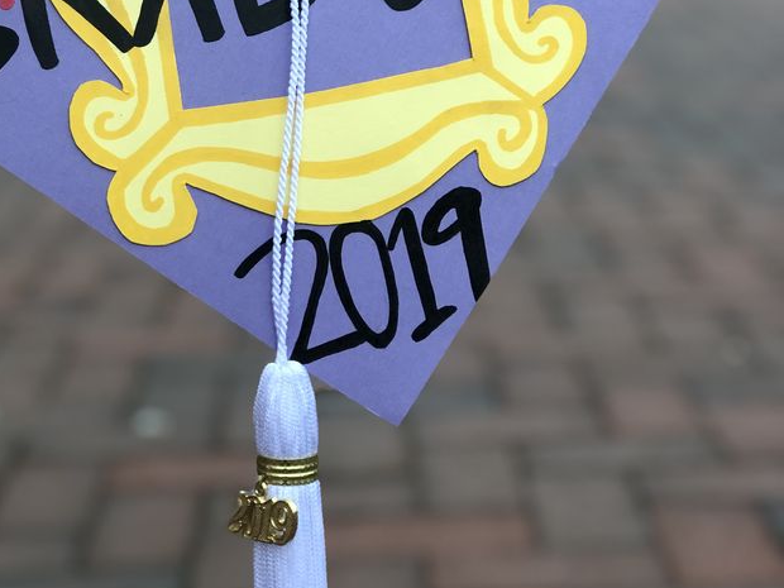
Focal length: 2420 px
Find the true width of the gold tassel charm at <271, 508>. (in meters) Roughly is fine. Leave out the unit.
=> 0.02
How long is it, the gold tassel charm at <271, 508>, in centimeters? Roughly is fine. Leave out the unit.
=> 3
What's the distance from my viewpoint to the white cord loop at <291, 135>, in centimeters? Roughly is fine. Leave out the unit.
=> 80
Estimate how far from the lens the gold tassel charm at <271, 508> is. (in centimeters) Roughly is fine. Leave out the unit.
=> 79
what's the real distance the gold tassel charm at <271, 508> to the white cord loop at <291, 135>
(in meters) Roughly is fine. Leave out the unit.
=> 0.12
